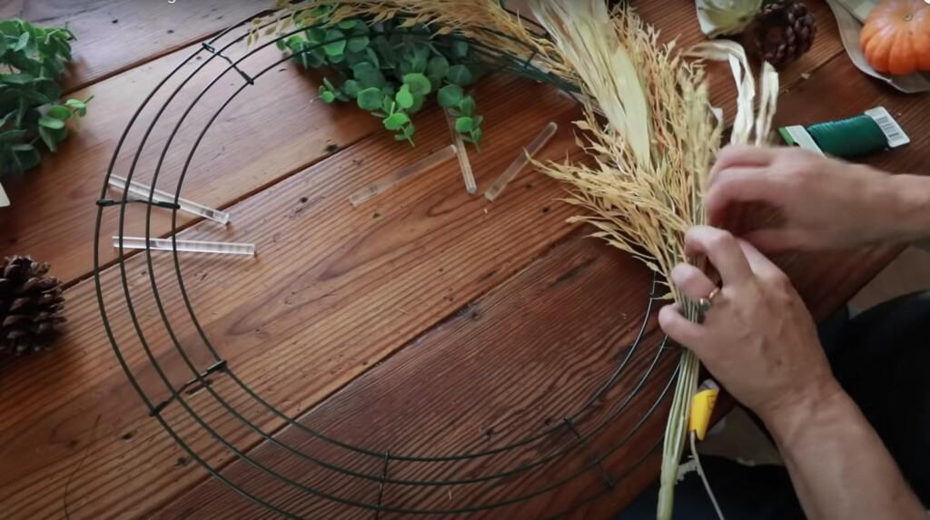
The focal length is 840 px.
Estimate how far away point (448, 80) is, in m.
0.72
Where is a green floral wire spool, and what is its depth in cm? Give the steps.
Position in the image: (849, 134)
Opposite edges: (784, 138), (905, 133)
Span in pixels = √((905 − 784)² + (138 − 133)²) = 121 px
Physical span ≈ 10.3 cm
Depth = focal length × physical span / span in pixels = 840 × 10.3 / 121 = 71.5 cm
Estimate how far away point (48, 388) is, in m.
0.59
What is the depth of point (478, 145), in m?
0.70
